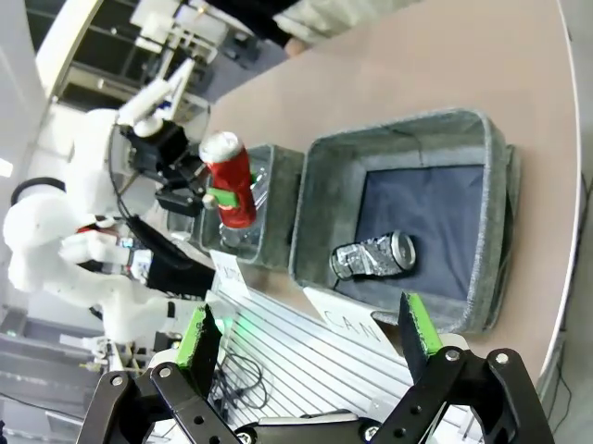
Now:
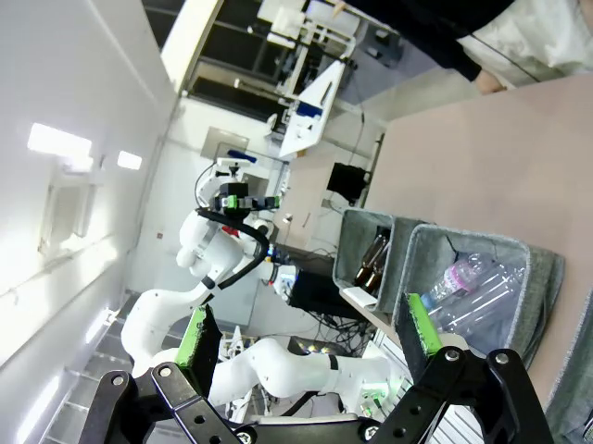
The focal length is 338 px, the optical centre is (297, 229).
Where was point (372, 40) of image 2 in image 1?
[231, 42]
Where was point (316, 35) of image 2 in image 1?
[182, 40]
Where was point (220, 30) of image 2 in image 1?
[94, 35]
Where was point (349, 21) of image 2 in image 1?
[214, 26]
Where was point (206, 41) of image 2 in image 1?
[79, 45]
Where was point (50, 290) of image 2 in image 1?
out of view
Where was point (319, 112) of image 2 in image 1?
[169, 104]
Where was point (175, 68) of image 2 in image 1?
[48, 74]
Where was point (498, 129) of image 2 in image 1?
[283, 85]
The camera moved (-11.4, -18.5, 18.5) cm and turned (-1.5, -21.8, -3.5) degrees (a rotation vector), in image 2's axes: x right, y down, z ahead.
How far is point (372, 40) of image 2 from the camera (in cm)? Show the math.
In image 1: (231, 42)
Lens distortion: too large to triangulate
Depth by eye: about 309.0 cm
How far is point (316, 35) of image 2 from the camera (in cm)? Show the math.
In image 1: (182, 40)
Lens distortion: too large to triangulate
Depth by eye: about 465.6 cm
